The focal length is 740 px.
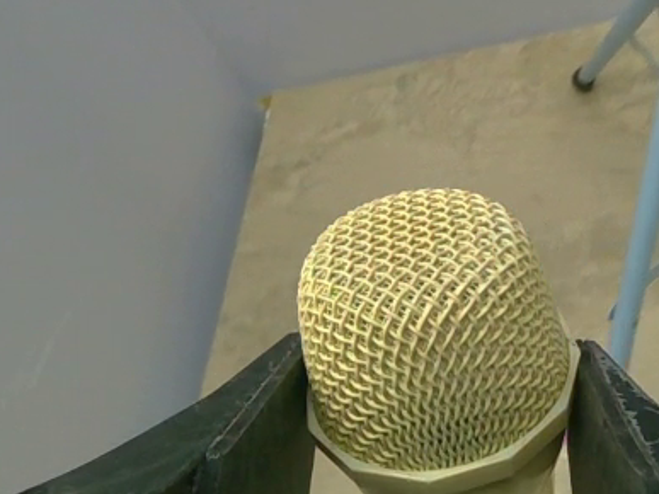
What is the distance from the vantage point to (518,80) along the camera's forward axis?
0.647 meters

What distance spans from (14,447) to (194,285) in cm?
20.8

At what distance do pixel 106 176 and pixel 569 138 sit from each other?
0.368m

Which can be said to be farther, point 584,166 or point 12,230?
point 584,166

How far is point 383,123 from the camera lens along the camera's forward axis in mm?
699

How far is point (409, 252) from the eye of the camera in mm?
119

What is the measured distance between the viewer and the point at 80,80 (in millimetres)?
601

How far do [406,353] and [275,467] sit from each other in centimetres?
2.5

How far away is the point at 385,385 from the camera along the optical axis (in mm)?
115

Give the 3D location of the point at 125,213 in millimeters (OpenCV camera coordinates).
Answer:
(-155, -27, 621)

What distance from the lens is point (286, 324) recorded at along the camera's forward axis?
2.062 feet

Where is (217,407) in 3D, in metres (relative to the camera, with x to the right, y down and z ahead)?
(-0.015, 0.022, 0.107)

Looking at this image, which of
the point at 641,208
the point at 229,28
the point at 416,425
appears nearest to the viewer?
the point at 416,425

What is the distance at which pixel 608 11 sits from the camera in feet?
2.069

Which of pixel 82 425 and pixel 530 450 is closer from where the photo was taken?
pixel 530 450

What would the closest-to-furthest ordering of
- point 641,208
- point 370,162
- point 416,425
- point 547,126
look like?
point 416,425 → point 641,208 → point 547,126 → point 370,162

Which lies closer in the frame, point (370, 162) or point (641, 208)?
point (641, 208)

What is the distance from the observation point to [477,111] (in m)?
0.652

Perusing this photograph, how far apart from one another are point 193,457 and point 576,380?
0.207 feet

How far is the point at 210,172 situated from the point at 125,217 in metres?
0.122

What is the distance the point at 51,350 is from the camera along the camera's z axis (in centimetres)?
54.5

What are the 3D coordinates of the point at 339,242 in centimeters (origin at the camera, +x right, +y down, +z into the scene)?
(0.2, -0.1, 12.6)
